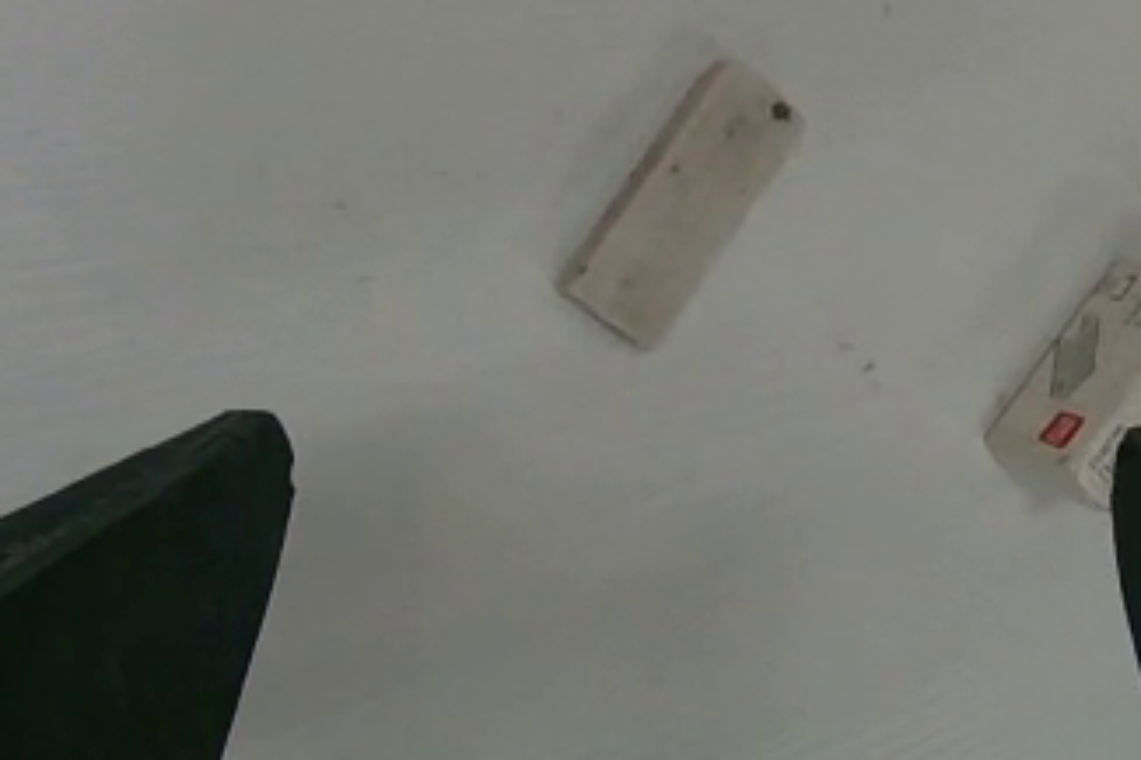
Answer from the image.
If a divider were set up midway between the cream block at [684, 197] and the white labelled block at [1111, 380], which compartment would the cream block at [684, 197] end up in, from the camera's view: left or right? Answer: Left.
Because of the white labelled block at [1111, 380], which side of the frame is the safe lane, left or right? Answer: Left.
